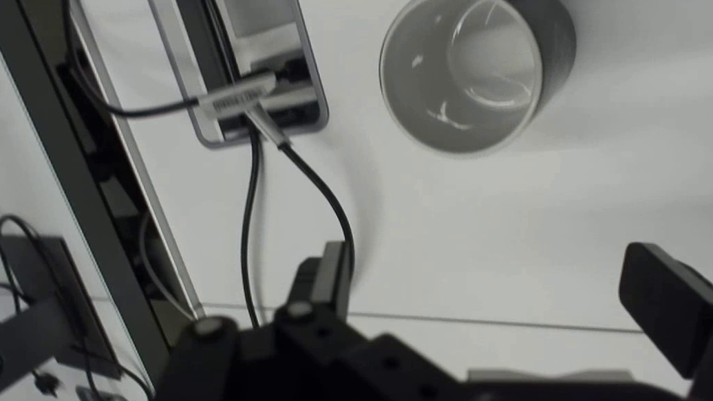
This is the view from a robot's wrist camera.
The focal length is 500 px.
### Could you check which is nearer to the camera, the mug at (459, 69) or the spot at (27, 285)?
The mug at (459, 69).

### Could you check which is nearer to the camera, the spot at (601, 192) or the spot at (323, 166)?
The spot at (601, 192).

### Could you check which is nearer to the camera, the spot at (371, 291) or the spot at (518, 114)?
The spot at (518, 114).

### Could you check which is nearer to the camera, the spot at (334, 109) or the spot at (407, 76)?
The spot at (407, 76).

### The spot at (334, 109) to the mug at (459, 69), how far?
0.121 metres.

